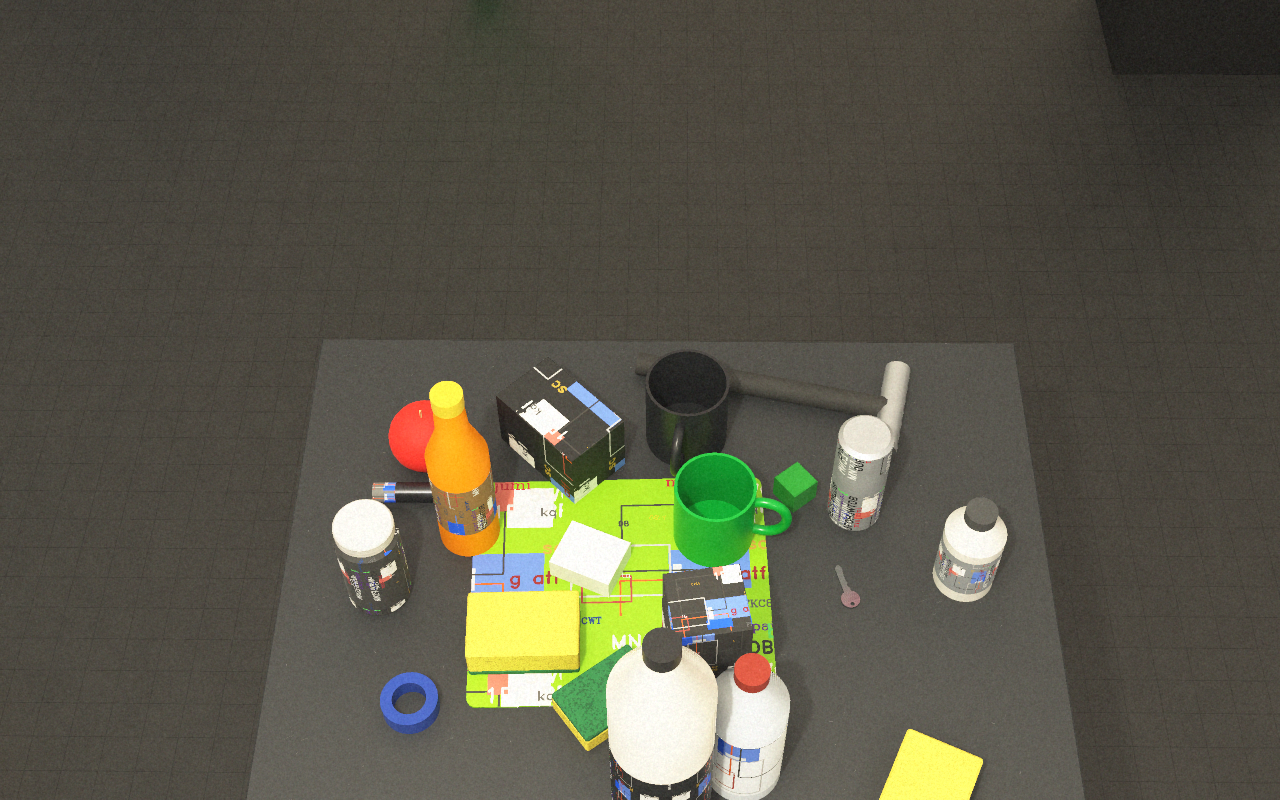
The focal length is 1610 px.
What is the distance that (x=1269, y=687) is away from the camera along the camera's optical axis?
7.946ft

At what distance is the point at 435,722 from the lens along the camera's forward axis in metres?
1.499

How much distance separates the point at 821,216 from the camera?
2.999 m

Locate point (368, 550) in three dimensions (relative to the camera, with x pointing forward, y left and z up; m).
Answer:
(1.469, 0.248, -0.138)

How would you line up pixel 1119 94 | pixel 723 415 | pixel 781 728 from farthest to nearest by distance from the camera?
pixel 1119 94, pixel 723 415, pixel 781 728

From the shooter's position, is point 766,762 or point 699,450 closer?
point 766,762

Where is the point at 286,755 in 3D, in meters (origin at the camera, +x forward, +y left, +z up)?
(1.481, 0.326, -0.327)

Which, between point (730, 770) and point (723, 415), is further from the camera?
point (723, 415)

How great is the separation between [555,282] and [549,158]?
31.4cm

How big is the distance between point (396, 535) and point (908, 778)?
51.4cm

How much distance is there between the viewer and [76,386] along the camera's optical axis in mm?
2778

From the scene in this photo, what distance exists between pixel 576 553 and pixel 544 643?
0.357 ft

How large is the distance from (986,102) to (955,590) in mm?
1833

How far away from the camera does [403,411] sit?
163.5cm

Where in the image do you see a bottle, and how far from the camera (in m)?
(749,729), 1.338 m

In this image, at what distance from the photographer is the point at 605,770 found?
147.0 centimetres

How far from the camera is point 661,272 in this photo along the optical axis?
2921 mm

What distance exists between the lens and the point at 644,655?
1.196 meters
